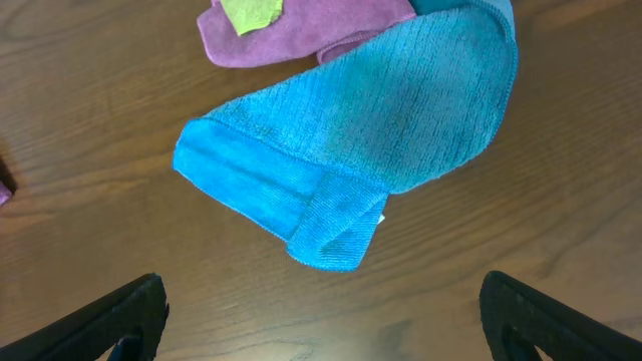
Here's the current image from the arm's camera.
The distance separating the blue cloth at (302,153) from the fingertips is 7.3 inches.
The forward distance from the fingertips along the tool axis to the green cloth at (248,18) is 9.0 inches.
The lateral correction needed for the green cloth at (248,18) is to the left.
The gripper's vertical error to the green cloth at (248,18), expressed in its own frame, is 3.2 inches up.
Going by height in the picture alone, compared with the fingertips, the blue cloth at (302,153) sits higher.
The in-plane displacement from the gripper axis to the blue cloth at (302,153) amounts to 0.6 inches left and 0.9 inches down.
